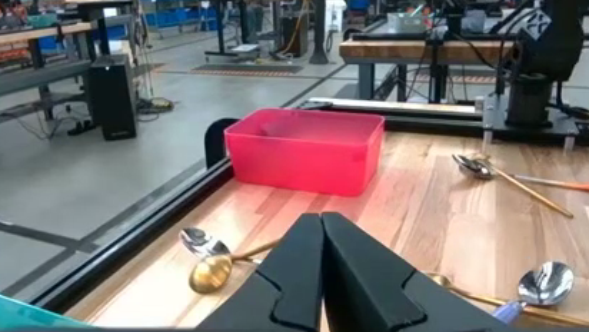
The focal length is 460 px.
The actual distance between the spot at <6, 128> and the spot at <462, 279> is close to 14.7 feet.
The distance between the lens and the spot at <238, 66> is 19.0 feet.
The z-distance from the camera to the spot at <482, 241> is 1.5 feet.
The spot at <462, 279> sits 1.3 feet from the camera.
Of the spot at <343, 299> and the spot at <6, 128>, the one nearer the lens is the spot at <343, 299>.
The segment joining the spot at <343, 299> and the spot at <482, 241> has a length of 1.3 feet.
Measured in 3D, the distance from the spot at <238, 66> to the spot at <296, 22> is 3.0 feet.
